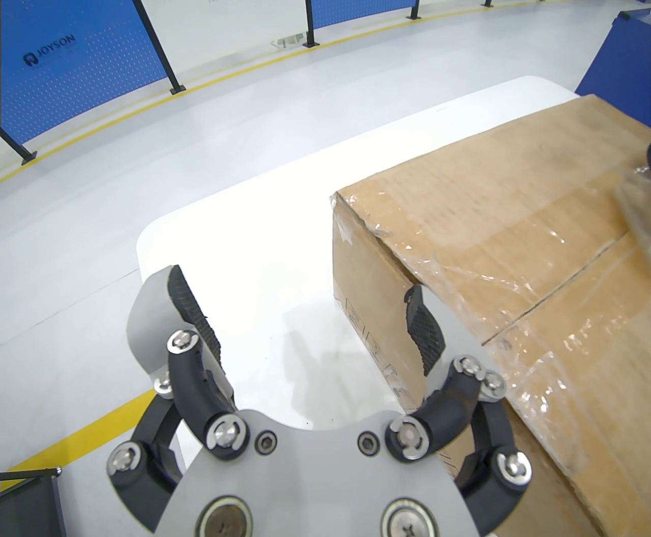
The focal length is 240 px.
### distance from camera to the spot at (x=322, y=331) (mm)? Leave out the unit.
275

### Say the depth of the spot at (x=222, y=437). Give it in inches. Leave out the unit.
2.2

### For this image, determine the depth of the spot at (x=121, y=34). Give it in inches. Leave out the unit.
66.1

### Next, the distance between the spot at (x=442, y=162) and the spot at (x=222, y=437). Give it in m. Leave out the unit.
0.198

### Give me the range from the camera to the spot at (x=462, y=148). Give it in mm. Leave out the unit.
177

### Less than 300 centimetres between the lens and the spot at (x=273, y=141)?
Yes

